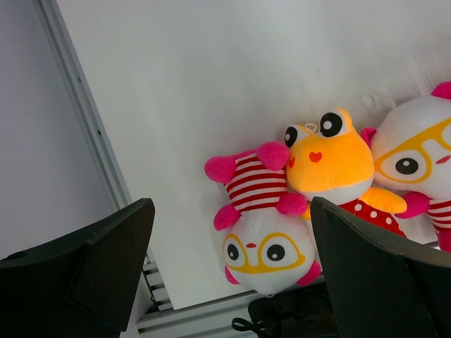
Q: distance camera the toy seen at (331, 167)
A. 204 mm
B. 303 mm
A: B. 303 mm
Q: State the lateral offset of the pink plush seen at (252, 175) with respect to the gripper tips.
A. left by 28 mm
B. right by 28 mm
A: B. right by 28 mm
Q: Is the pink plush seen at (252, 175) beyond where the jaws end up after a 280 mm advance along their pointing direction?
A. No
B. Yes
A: A. No
